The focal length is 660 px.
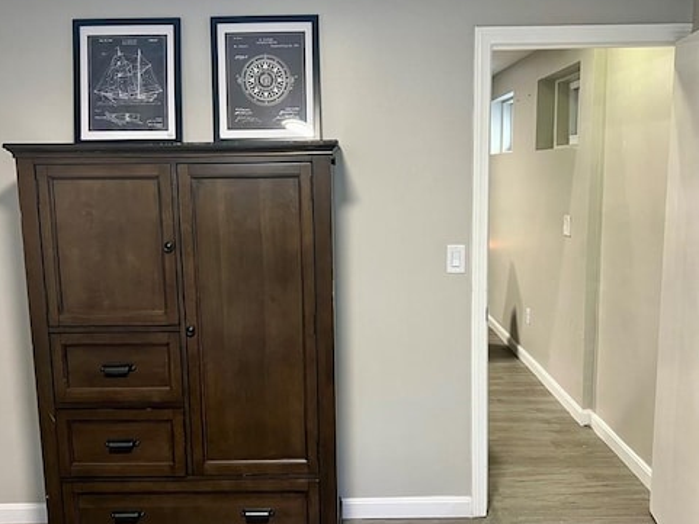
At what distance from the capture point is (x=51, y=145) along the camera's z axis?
7.26ft

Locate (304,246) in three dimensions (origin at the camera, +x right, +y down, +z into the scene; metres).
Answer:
(-0.16, -0.06, 2.31)

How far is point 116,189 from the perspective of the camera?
7.47 ft

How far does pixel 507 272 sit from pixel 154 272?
400cm

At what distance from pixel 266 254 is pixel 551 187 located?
111 inches

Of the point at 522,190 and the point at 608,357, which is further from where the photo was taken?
the point at 522,190

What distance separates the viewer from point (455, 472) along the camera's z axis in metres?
2.89

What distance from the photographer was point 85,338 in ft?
7.69

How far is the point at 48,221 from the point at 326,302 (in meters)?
1.00

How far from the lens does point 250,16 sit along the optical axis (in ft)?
8.61

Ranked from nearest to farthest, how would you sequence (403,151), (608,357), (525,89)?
(403,151) → (608,357) → (525,89)

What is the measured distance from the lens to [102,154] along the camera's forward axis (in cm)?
224

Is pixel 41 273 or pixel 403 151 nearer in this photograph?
pixel 41 273

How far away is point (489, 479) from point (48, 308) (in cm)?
218

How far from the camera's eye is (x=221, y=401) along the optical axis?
2390 mm

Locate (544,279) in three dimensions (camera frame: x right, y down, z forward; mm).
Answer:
(1380, 125, 4725)

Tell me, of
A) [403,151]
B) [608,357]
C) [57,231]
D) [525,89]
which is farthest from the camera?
[525,89]

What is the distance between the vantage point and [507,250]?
18.8ft

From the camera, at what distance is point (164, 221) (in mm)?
2287

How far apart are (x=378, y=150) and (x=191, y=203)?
82 centimetres

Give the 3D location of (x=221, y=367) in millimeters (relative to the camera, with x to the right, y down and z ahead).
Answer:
(-461, 383, 2376)

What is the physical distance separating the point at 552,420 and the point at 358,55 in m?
2.54

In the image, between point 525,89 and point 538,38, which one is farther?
point 525,89
